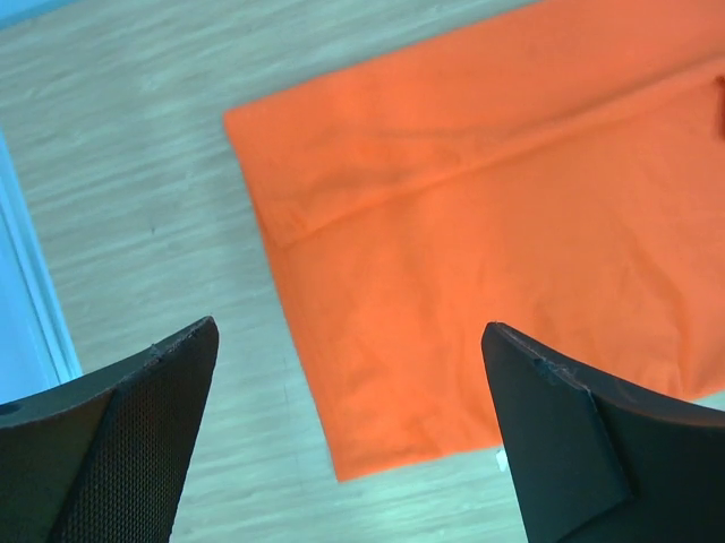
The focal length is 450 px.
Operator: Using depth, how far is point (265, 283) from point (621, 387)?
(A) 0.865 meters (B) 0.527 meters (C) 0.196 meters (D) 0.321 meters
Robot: (D)
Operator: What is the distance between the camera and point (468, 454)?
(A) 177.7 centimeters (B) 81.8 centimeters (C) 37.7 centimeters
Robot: (C)
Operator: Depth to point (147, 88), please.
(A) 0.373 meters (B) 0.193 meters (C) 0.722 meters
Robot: (A)
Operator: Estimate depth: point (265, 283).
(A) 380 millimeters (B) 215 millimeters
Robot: (A)
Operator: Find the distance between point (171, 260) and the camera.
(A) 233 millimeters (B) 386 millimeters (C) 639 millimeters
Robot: (B)
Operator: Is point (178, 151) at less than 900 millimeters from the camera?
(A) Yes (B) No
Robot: (A)
